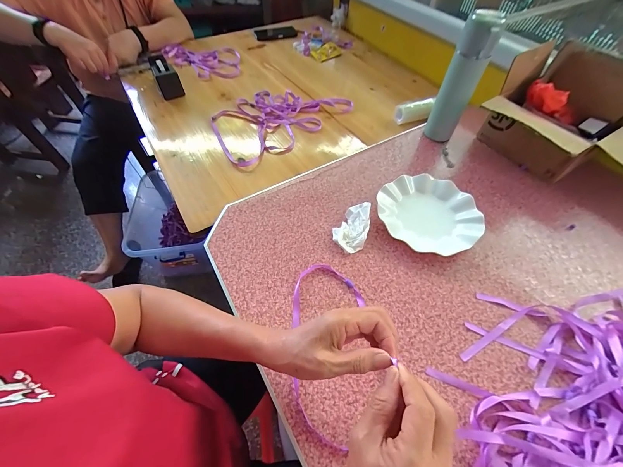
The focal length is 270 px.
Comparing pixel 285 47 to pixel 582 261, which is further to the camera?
pixel 285 47

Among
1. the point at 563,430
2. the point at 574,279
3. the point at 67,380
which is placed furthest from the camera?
the point at 574,279

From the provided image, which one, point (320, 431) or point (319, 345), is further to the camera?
point (320, 431)

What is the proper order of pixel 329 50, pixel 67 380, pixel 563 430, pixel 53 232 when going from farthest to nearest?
pixel 53 232
pixel 329 50
pixel 563 430
pixel 67 380

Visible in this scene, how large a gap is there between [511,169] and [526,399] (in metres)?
0.459

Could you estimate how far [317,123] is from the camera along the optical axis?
0.701 meters

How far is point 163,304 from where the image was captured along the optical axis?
1.139ft

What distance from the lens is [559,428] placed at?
1.052 ft

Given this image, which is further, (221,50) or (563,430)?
(221,50)

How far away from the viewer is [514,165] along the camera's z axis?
0.587 meters

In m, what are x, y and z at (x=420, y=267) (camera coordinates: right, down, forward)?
(0.185, 0.058, 0.454)

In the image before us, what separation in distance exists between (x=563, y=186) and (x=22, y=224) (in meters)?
2.200

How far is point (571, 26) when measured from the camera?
53.19 inches

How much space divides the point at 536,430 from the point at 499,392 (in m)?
0.047

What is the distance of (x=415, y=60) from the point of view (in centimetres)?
105.4

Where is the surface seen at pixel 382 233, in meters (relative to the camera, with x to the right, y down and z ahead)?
(0.132, 0.000, 0.494)

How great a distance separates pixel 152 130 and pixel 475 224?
3.935ft

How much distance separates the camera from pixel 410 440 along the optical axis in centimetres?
20.3

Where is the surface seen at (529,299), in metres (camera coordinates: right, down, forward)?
(0.343, 0.105, 0.420)

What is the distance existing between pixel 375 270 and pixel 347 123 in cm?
47.8

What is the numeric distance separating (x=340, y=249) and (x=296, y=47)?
84.3 cm

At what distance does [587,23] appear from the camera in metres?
1.325

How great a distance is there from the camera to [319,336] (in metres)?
0.269
